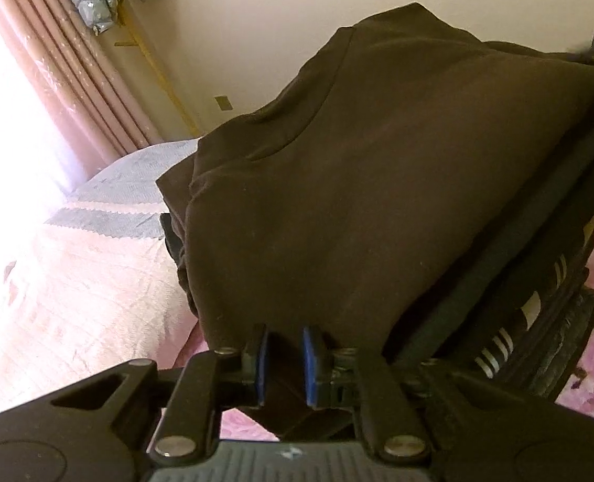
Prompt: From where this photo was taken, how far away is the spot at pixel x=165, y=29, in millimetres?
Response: The camera is 2318mm from the spot at pixel x=165, y=29.

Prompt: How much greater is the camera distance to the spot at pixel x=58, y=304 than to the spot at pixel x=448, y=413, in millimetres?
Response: The gap is 657mm.

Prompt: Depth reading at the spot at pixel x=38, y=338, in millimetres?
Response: Depth: 679mm.

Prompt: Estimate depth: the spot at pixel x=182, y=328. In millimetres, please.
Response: It's 595mm away.

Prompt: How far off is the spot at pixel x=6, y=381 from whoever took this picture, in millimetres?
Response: Looks like 632mm.

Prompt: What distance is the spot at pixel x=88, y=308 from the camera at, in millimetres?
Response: The spot at pixel x=88, y=308 sits about 669mm away.

